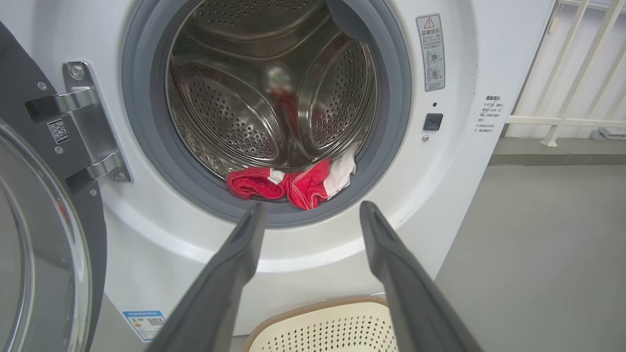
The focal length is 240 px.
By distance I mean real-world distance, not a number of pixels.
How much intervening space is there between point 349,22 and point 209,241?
1.118 feet

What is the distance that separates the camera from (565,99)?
3.877ft

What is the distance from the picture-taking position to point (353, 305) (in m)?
0.424

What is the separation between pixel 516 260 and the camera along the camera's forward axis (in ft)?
2.167

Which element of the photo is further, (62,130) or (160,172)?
(160,172)

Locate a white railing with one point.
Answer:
(578,73)

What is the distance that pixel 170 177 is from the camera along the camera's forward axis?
0.292 m

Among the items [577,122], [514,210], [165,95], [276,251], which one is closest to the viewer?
[165,95]

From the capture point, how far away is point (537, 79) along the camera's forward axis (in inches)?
45.68

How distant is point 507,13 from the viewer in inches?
8.87

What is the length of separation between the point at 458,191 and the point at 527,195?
876mm

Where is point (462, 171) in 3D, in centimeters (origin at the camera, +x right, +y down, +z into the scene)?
(20.5, -0.7, 32.1)

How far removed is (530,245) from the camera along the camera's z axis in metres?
0.707

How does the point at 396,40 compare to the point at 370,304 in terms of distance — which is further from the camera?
the point at 370,304

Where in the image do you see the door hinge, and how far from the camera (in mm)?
(90, 121), 234 mm

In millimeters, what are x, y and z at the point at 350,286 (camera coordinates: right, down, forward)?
(66, 195, 422)

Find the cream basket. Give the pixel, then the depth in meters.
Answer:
[337,325], 0.438 meters

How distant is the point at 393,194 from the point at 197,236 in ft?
0.960

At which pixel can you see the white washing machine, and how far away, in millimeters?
(450, 185), 333 millimeters

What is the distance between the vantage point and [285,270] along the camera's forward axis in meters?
0.381

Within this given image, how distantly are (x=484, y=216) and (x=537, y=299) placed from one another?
0.310m
